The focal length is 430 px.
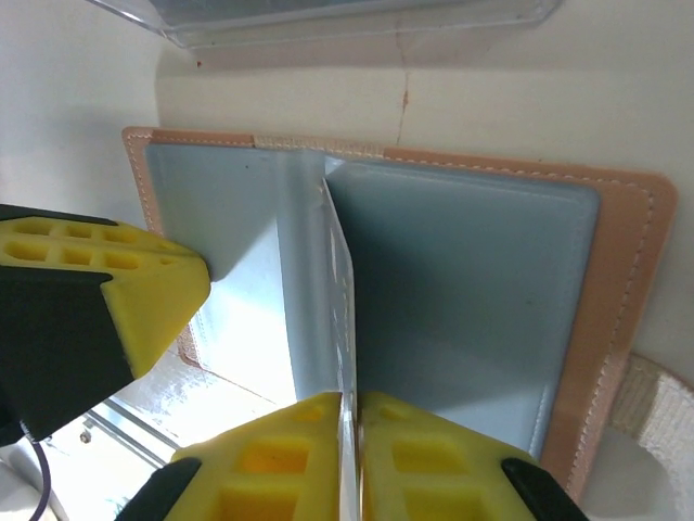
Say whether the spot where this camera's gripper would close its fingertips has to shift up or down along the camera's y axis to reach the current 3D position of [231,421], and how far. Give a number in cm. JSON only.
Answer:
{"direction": "down", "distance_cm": 4.4}

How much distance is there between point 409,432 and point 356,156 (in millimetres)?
68

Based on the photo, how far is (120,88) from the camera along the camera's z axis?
0.151m

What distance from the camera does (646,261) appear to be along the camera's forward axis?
0.083 meters

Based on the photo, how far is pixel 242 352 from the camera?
172mm

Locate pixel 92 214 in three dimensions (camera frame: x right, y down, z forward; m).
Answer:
(-0.119, -0.022, 0.199)

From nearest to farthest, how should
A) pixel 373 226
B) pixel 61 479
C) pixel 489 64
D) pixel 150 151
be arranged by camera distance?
pixel 489 64
pixel 373 226
pixel 150 151
pixel 61 479

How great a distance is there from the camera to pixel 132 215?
180 mm

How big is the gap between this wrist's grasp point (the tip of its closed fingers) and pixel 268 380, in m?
0.084

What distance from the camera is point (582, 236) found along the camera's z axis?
0.087 metres

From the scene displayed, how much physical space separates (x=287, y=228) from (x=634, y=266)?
0.290ft

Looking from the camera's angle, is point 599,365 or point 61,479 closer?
point 599,365

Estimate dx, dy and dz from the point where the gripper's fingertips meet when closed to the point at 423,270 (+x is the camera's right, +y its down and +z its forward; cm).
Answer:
(1.9, -3.1, 1.7)

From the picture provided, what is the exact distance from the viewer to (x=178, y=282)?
0.455 feet

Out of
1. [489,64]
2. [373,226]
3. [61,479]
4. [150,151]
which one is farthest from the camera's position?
[61,479]

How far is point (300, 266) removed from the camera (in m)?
0.133

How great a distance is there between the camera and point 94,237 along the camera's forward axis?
0.458 ft

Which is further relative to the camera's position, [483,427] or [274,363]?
[274,363]

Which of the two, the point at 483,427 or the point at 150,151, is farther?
the point at 150,151

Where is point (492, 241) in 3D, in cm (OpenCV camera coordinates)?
(3.4, -0.4, 9.8)

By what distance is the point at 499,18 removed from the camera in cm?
8.1

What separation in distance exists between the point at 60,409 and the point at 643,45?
16.5 centimetres

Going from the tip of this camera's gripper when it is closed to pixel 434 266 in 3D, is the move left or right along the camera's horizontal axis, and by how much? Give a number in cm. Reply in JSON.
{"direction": "right", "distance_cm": 2.1}

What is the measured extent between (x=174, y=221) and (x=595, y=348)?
14.0cm

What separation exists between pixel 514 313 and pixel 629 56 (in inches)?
2.22

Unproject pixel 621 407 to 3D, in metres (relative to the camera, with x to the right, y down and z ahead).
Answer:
(0.063, 0.034, 0.097)
